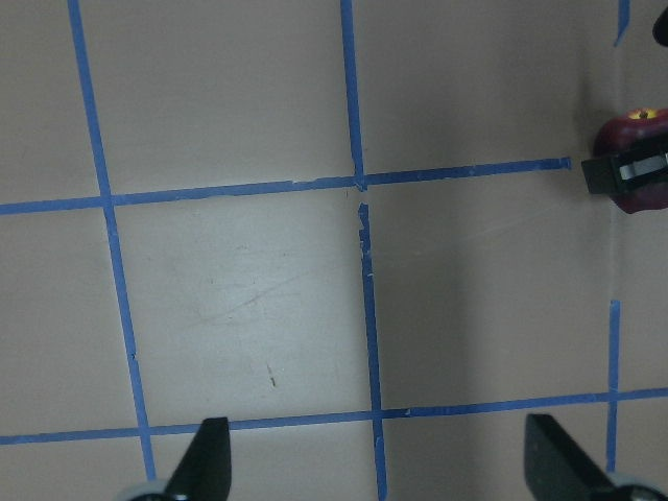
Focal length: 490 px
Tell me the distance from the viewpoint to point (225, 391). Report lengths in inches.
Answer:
Looking through the camera, point (225, 391) is about 19.8 in away.
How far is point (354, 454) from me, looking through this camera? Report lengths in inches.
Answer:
Point (354, 454) sits 20.5 in from the camera.
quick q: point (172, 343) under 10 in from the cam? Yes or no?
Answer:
no
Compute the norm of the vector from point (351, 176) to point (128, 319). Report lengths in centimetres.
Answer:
A straight line from point (351, 176) to point (128, 319) would be 26.2 cm long.
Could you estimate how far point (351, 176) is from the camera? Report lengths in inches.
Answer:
Point (351, 176) lies at roughly 17.9 in from the camera.
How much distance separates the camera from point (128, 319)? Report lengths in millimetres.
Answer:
The distance from the camera to point (128, 319) is 485 mm.
